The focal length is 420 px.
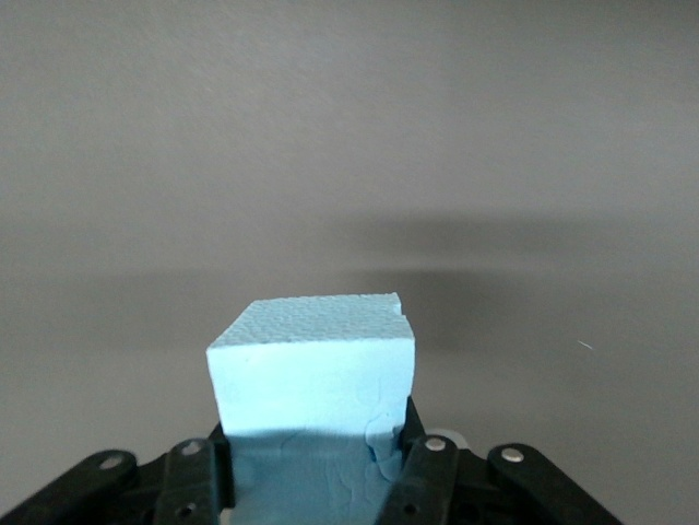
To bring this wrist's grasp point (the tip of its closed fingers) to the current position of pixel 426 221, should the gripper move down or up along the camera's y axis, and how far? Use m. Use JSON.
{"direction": "up", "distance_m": 0.098}

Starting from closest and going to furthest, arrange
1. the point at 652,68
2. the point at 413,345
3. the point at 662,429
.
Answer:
the point at 413,345 < the point at 652,68 < the point at 662,429

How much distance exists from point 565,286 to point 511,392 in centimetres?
10.4

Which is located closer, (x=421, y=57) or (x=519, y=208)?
(x=421, y=57)

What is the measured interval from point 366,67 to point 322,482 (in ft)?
0.90

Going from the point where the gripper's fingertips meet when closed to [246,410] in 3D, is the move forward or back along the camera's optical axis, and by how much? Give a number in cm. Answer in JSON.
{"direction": "back", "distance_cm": 4.0}

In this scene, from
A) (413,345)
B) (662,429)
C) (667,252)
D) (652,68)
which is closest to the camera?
(413,345)

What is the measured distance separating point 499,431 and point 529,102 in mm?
280

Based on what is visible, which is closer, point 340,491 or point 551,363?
point 340,491

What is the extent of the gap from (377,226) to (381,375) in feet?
0.73

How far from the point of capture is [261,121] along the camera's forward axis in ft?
1.04

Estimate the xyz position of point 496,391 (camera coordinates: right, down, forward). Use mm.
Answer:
(127, 109, 372)

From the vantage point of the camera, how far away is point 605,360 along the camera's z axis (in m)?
0.36

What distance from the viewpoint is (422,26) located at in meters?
0.30

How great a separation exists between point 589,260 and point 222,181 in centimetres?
29.9

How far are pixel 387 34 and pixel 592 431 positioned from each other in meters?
0.38

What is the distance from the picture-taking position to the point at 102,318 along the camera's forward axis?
363mm

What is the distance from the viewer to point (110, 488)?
10.1 cm

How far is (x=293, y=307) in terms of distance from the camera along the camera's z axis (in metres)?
0.15

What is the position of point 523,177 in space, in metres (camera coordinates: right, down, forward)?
(0.131, -0.068, 0.323)

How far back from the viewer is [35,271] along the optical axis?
0.35 meters

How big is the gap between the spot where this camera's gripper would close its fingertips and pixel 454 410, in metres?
0.25

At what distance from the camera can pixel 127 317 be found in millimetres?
362

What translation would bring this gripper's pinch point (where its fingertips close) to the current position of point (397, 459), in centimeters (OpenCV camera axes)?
(2.4, -0.3, -3.6)

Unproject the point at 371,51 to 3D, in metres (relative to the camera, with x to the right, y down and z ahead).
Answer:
(0.014, -0.154, 0.302)

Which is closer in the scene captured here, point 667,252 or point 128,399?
point 667,252

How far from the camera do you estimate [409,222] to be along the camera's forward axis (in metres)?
0.33
